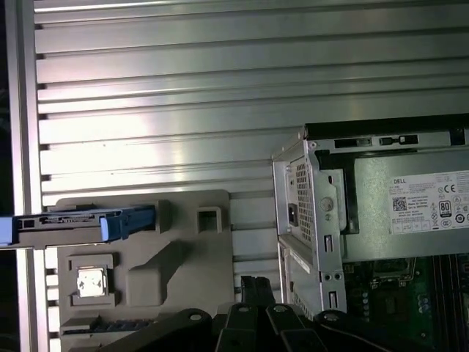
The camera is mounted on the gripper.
Vertical direction of the small square processor chip from the grey power supply in the frame: down
In camera directions, the open computer case near 311,220 must be moved to the grey fixture plate near 215,257 by 0.08 meters left, 0.07 meters down and 0.16 meters forward.
Pushing the grey power supply to the small square processor chip moves it, in depth from the camera, farther
